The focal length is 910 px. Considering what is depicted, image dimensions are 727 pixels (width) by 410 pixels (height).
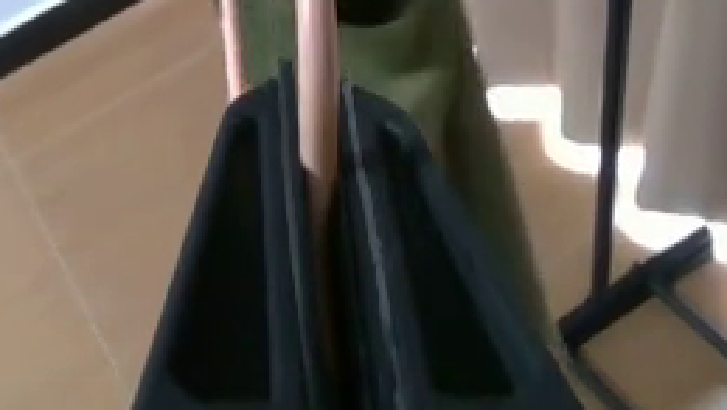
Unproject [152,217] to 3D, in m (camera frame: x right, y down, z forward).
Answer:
(-0.367, 0.021, 1.549)

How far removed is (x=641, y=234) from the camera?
4.289 ft

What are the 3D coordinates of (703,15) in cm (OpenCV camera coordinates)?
(35.2, -20.1, 98.9)

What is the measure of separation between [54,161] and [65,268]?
0.26m

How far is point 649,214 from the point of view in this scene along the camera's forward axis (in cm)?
131.6

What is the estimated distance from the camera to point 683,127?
3.752ft

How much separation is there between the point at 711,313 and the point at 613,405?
181mm

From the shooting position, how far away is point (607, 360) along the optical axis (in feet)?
3.99

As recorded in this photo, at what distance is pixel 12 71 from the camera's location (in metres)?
1.90

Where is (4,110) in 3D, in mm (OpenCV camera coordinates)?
(-753, -197, 1816)

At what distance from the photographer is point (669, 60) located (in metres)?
1.10

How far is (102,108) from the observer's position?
5.736 feet

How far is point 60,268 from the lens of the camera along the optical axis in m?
1.53

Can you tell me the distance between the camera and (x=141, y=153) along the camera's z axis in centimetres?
164.8
